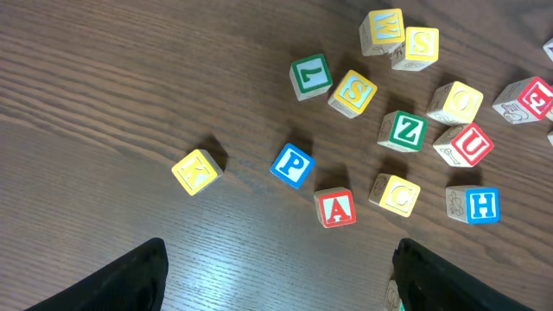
the blue block at <295, 163> left/right of gripper: Right
the cube at <402, 133> left-right relation to gripper: Right
the cube at <402, 133> offset from fingertips along pointing direction: 161 mm
